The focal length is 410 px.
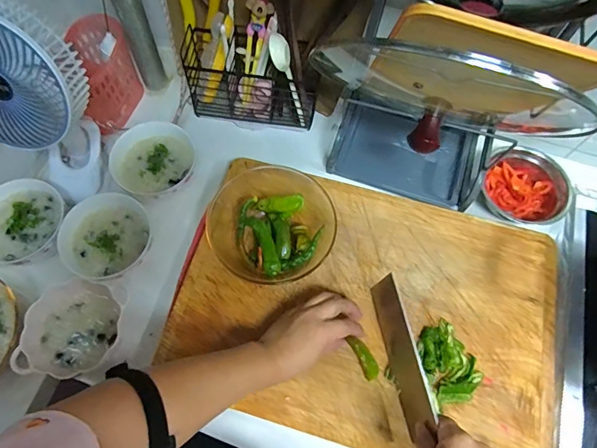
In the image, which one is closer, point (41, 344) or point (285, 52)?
point (41, 344)

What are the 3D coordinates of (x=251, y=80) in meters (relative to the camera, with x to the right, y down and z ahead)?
(-0.078, -0.237, 0.674)

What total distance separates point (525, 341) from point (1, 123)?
27.86 inches

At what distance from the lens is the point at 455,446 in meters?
0.37

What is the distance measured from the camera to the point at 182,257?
62.0cm

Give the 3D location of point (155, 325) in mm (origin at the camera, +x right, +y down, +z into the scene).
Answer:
(-205, 145, 572)

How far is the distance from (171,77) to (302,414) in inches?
23.58

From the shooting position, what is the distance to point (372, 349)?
0.54 m

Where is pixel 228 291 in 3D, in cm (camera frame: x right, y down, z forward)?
(-9.8, 9.4, 56.4)

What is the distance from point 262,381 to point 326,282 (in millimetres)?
175

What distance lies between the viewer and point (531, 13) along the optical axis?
0.51m

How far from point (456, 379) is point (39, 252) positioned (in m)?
0.57

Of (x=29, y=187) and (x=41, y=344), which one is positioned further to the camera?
(x=29, y=187)

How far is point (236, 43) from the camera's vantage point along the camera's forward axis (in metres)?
0.64

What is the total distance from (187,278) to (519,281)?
46.5 cm

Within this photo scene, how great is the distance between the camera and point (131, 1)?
1.912 feet

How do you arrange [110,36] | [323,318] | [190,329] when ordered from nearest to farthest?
1. [323,318]
2. [190,329]
3. [110,36]

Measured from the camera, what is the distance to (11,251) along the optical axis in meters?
0.54

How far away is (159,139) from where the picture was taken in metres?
0.64

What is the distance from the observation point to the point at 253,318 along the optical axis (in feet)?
1.81

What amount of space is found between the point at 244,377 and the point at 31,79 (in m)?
0.40

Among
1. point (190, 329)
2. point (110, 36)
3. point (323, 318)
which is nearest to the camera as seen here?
point (323, 318)

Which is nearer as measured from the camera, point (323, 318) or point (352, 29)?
point (323, 318)
